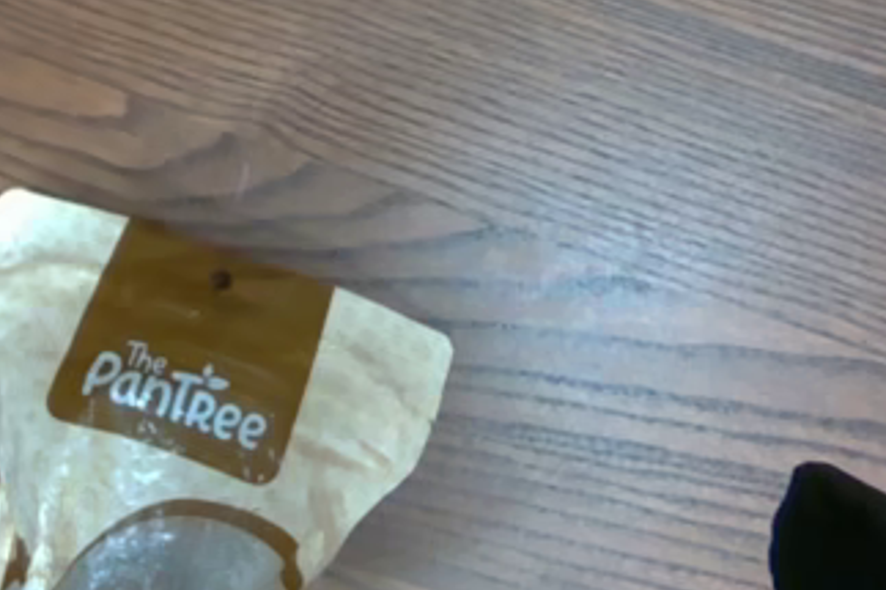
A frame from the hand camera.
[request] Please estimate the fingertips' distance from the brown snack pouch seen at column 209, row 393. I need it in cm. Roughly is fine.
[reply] 16
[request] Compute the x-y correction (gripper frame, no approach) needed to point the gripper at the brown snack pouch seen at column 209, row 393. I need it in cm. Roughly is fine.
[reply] 4 left and 9 down
